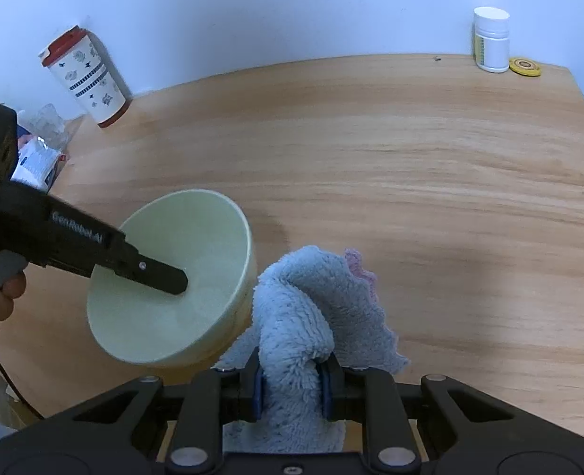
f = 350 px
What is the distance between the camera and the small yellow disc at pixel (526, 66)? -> Approximately 28.5cm.
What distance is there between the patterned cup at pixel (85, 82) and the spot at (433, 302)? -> Approximately 55.0cm.
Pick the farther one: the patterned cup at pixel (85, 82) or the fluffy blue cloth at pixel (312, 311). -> The patterned cup.
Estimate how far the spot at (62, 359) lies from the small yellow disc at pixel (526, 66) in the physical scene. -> Approximately 55.4cm.
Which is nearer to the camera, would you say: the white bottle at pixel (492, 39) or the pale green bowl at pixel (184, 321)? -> The pale green bowl.
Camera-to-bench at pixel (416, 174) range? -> Approximately 25.3cm.
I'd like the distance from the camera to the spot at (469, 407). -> Approximately 7.0cm.
